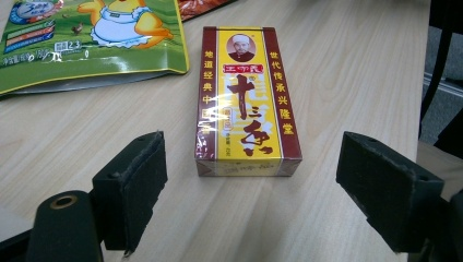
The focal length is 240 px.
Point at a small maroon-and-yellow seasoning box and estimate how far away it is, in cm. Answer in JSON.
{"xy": [246, 133], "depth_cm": 13.5}
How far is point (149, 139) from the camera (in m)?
0.09
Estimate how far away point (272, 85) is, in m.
0.16
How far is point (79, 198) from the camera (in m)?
0.06
